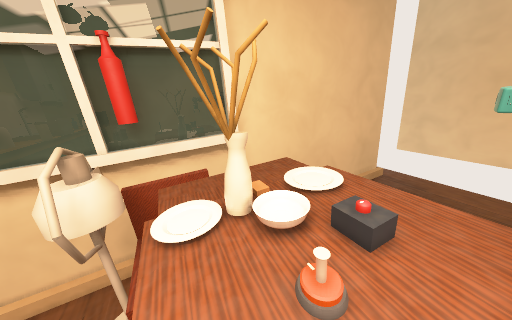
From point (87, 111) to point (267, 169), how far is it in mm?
1107

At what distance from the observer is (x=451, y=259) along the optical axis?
1.355ft

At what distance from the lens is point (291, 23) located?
1604 millimetres

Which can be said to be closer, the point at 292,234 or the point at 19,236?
the point at 292,234

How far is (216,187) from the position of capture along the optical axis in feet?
3.000

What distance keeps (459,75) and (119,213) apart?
4.328 m

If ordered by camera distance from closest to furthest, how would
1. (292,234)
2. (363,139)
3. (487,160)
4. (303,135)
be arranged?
(292,234), (303,135), (363,139), (487,160)

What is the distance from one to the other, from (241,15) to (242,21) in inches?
1.52

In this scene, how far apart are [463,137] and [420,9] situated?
2.128m

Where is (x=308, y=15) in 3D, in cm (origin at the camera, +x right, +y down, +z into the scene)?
(46.9, -129.1, 165.8)

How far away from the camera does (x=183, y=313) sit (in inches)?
13.98

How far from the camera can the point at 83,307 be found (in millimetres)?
1218

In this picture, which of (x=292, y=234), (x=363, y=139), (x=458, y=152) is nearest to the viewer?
(x=292, y=234)

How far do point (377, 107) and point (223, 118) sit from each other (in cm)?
254.0

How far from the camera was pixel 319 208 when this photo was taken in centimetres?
63.9

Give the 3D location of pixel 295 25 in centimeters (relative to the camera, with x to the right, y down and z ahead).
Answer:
(34.6, -117.8, 162.5)

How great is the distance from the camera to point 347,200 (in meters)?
0.546

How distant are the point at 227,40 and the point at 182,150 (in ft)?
2.782

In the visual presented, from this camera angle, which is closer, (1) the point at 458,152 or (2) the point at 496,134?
(2) the point at 496,134

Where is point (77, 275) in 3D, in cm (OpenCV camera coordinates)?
(-128.6, 83.2, 133.7)

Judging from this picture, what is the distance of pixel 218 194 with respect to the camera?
0.843 m

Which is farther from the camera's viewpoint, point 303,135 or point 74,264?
point 303,135

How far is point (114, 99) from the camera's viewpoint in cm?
108.4
